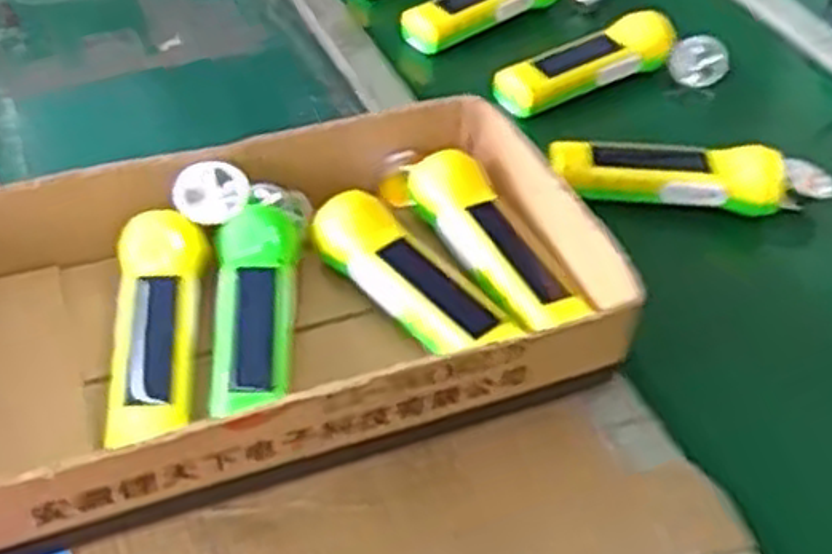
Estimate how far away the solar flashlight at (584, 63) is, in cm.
90.3
